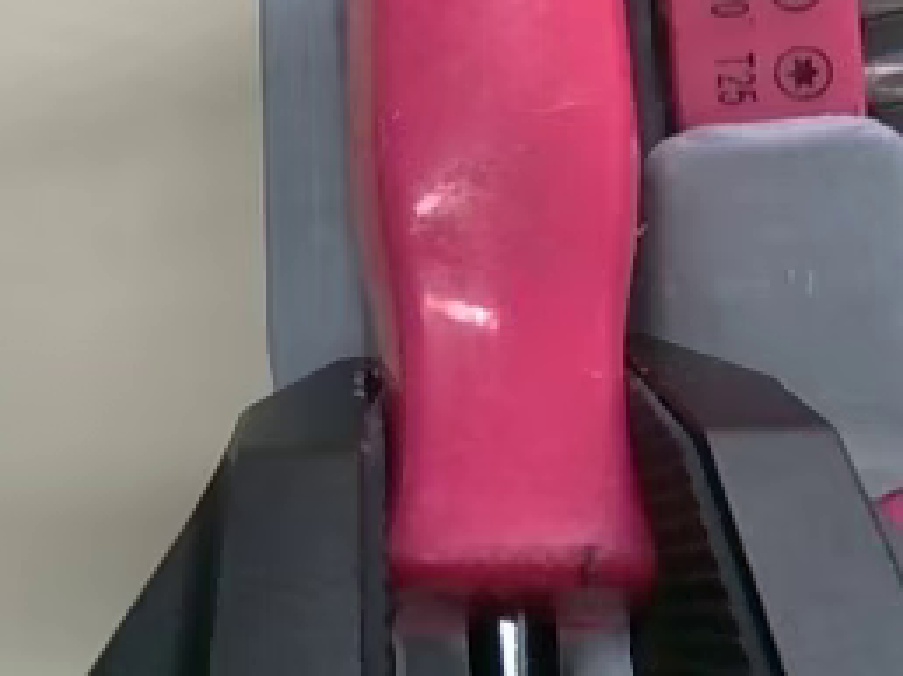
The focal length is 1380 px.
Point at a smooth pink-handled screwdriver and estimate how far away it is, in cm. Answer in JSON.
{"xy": [491, 26], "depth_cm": 9.5}
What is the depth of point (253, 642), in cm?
6.6
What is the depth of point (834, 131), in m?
0.113
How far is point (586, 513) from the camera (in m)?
0.084
